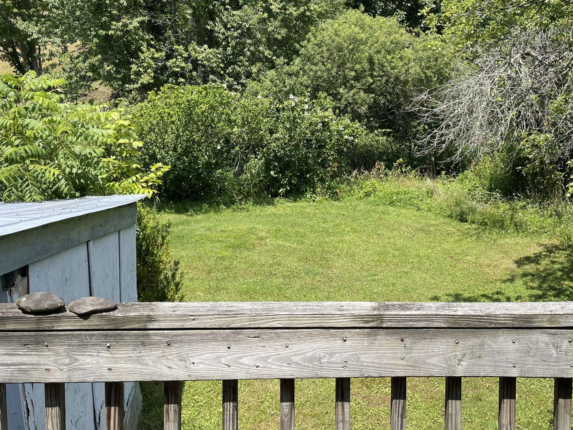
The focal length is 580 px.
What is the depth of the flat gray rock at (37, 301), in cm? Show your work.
Edge pixels: (16, 305), (63, 300)
Actual span ≈ 10.5 cm
Apparent span = √((63 − 16)² + (305 − 300)²) = 47 px
Depth = focal length × actual span / apparent span = 580 × 10.5 / 47 = 129.6 cm
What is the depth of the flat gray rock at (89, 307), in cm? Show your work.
Edge pixels: (68, 310), (114, 301)
Actual span ≈ 10.5 cm
Apparent span = √((114 − 68)² + (310 − 301)²) = 47 px
Depth = focal length × actual span / apparent span = 580 × 10.5 / 47 = 129.6 cm
